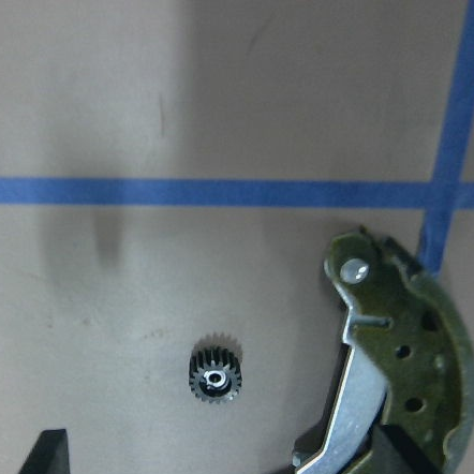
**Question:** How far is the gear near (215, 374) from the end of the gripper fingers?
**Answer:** It measures 1.8 in.

